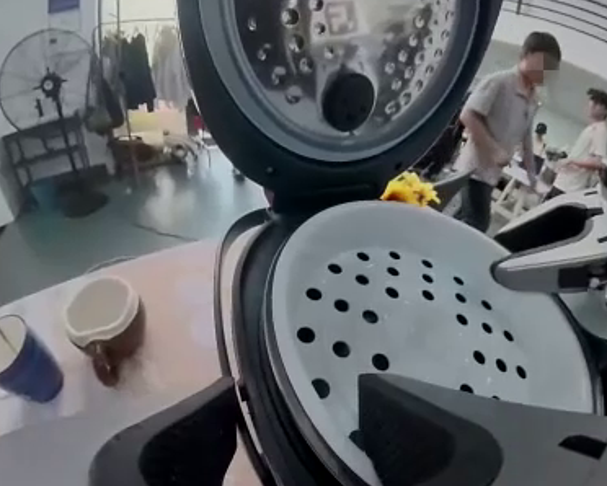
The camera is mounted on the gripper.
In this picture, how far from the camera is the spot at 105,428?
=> 7 inches
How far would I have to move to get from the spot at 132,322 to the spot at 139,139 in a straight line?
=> 110 inches
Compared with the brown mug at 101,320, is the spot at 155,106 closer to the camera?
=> nope
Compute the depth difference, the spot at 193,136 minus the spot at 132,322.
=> 96 inches
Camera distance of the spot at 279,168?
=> 6 inches
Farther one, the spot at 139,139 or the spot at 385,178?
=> the spot at 139,139
